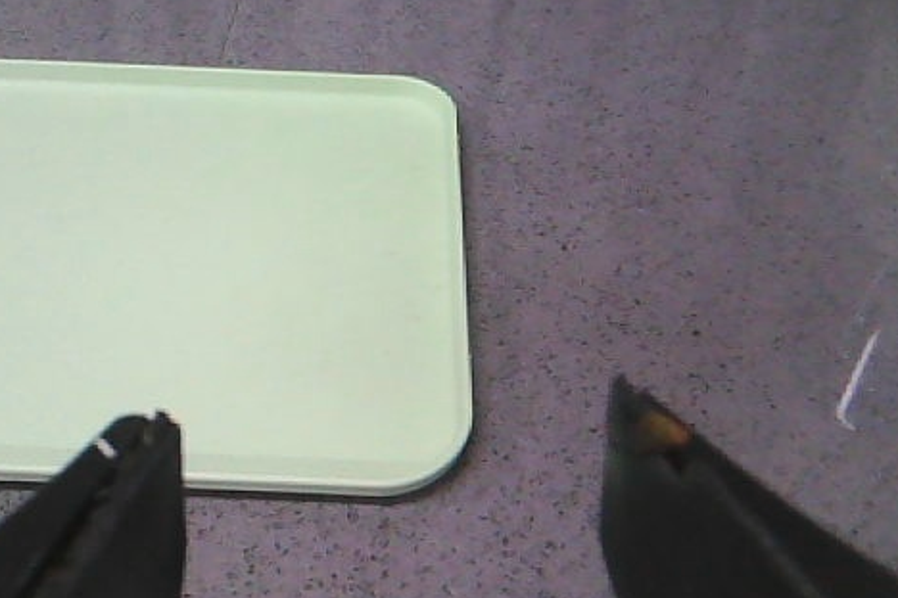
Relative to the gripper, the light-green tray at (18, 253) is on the left.
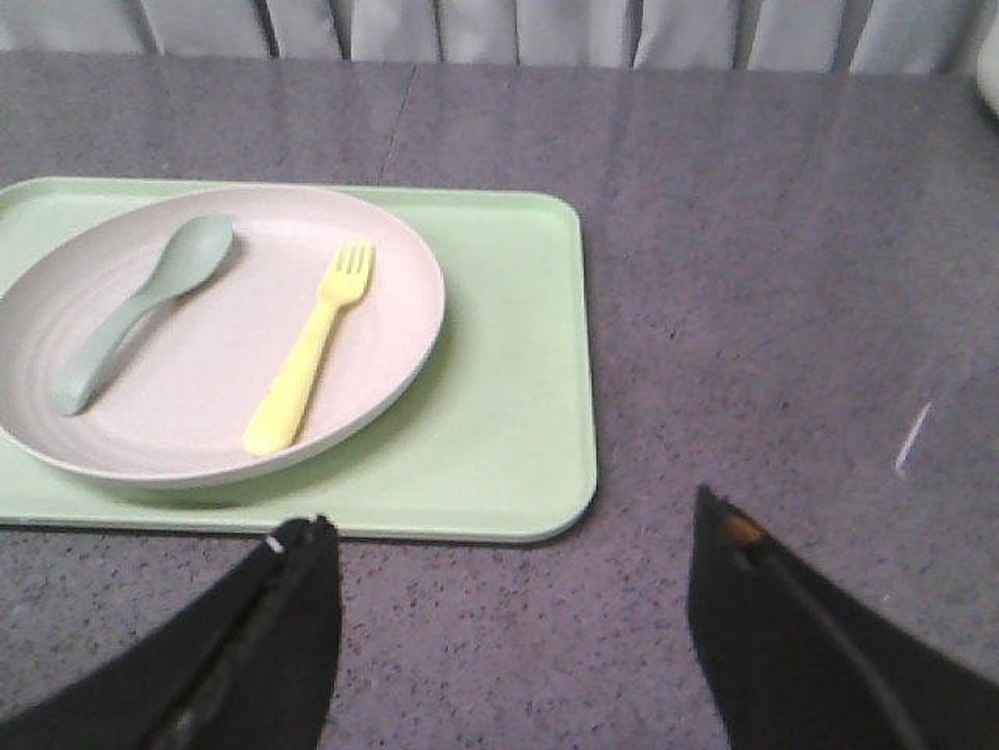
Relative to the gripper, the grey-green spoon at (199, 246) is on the left.
